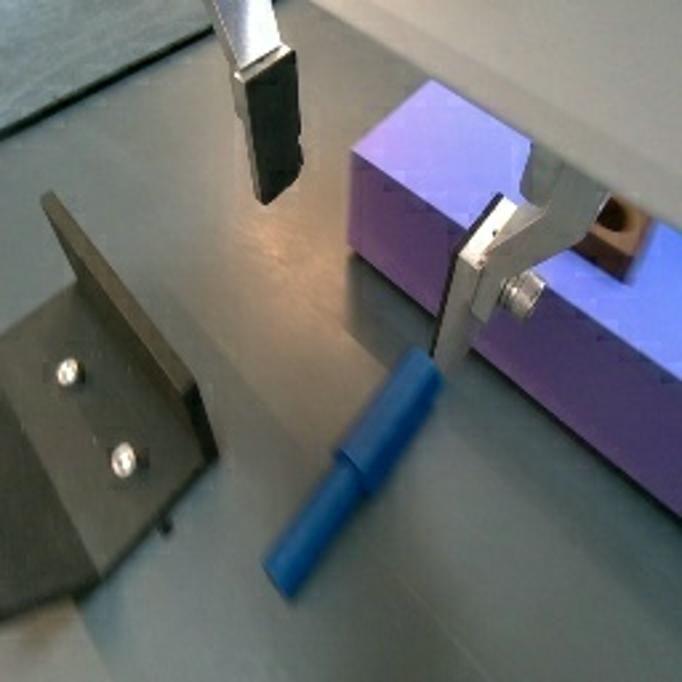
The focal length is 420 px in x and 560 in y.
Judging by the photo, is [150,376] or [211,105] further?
[211,105]

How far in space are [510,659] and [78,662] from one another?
0.160 metres

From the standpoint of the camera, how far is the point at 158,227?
261 millimetres

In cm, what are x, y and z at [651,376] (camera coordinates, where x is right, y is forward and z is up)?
(12.2, 15.8, -1.0)

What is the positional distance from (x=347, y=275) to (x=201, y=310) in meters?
0.085

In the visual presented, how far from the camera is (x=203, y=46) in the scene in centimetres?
37.4

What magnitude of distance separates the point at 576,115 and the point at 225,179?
258mm

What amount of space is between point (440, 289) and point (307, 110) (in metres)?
0.181

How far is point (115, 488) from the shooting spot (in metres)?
0.175

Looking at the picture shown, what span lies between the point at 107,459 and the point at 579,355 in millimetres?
206

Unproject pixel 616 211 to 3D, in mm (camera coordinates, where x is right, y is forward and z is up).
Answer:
(127, 184, 43)

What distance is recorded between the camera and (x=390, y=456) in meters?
0.179

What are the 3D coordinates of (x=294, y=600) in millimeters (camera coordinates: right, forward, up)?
(-15, 163, -77)

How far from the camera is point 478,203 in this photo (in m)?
0.195

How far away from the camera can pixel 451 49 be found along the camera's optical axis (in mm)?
69

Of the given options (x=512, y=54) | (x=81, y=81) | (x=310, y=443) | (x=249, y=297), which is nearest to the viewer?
(x=512, y=54)

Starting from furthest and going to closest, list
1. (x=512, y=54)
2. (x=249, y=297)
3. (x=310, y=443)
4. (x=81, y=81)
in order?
(x=81, y=81)
(x=249, y=297)
(x=310, y=443)
(x=512, y=54)

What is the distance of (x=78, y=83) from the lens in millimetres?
322

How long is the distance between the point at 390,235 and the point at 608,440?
0.412 feet

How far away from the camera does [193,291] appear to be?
0.237 metres

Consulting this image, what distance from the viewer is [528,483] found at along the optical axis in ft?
0.616

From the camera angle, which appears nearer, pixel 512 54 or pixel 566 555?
pixel 512 54

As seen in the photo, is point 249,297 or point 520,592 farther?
point 249,297
